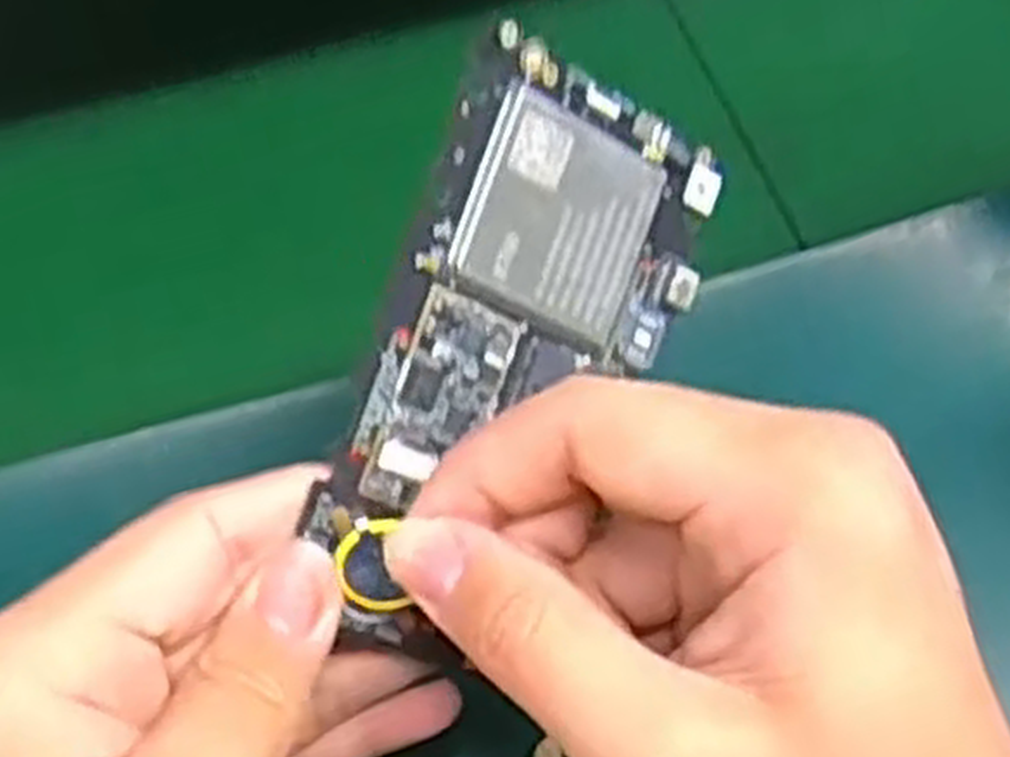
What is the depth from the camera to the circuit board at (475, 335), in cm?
26.2
